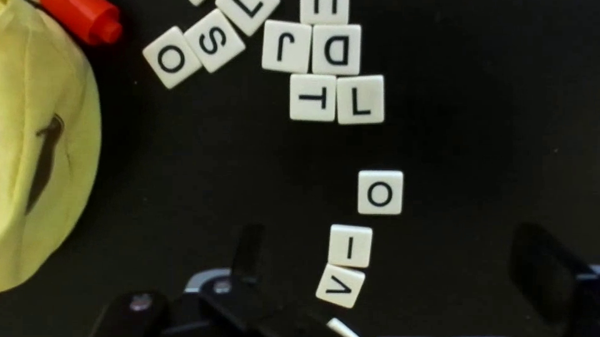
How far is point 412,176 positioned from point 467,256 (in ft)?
0.152

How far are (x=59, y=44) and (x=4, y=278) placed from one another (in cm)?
9.8

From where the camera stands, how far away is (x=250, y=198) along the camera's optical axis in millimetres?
207

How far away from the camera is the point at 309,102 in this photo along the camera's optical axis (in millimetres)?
192

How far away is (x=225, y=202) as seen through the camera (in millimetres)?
209

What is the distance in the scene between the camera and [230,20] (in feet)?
0.617

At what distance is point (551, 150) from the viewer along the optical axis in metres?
0.189

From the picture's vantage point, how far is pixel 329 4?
18.0 centimetres

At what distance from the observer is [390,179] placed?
19.7 cm

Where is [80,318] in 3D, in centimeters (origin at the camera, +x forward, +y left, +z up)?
(23.6, 11.3, -7.8)

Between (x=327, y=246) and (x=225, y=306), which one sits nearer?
(x=225, y=306)

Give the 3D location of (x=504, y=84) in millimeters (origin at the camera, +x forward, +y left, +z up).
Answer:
(183, -82, 34)

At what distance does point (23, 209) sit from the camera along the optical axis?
165 millimetres

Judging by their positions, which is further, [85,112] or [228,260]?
[228,260]

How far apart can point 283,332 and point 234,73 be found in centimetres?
12.9

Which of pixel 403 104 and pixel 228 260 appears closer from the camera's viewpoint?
pixel 403 104

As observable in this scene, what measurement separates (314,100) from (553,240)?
102 mm
